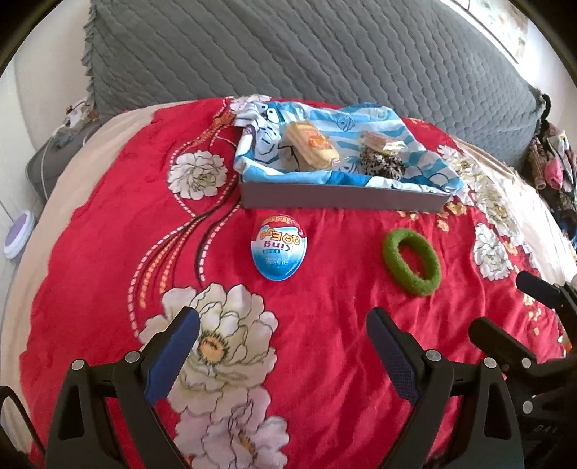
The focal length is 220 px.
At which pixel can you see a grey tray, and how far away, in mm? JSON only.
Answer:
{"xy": [343, 197], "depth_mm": 235}

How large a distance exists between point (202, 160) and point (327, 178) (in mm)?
167

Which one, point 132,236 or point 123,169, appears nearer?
point 132,236

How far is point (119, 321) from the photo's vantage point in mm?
136

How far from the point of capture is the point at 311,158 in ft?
0.749

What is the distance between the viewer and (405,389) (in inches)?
2.45

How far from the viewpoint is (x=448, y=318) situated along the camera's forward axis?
0.171 meters

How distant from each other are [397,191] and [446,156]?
270mm

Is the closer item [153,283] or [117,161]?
[153,283]

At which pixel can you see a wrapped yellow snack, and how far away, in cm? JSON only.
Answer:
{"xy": [312, 145], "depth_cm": 22.2}

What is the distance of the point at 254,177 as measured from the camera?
0.204m

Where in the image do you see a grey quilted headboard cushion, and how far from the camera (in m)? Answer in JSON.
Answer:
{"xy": [289, 54], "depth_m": 0.395}

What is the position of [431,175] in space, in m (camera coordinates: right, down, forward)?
(0.210, -0.101, 0.257)

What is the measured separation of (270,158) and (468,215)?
0.309 m

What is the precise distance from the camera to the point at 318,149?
0.221m

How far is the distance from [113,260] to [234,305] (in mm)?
127

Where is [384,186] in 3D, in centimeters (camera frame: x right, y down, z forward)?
(11.3, -6.7, 22.8)

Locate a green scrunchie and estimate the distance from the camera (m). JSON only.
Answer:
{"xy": [412, 262], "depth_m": 0.204}

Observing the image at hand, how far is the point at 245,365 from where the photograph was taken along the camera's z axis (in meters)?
0.152

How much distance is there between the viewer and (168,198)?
226 mm

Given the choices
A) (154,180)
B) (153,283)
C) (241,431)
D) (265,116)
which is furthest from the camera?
(265,116)

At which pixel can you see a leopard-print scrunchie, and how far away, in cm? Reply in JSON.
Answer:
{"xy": [382, 162], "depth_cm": 25.3}
